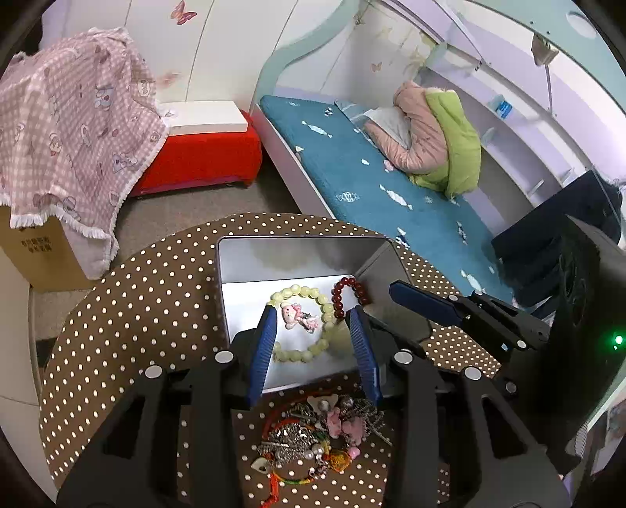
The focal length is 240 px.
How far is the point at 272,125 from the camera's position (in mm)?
1016

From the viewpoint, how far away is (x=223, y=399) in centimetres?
5.8

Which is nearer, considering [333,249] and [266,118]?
[333,249]

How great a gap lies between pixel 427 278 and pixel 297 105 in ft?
4.096

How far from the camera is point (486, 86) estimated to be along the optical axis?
39.20 inches

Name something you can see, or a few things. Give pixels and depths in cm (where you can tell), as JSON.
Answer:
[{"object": "brown white-dotted cloth", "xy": [149, 297], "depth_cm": 15.9}, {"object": "pink charm", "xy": [297, 317], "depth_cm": 19.4}, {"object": "silver tin box", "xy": [294, 256], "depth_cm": 18.4}, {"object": "pale green bead bracelet", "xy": [325, 303]}, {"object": "dark red bead bracelet", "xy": [344, 291]}]

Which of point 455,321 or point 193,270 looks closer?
point 455,321

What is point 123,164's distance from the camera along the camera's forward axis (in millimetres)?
670

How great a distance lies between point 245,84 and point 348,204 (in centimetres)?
91.4

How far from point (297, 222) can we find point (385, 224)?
0.627 metres

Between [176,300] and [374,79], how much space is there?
5.750 feet

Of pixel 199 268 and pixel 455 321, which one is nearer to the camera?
pixel 455 321

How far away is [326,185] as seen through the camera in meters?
0.829

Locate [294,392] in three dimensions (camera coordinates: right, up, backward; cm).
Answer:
(-1.4, -10.9, -16.3)

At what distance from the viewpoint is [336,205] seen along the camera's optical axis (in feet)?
2.581

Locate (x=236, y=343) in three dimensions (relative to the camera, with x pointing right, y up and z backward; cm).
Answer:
(-3.0, -3.7, -8.8)

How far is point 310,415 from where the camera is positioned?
0.494 ft

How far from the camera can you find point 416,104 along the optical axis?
1.016 m
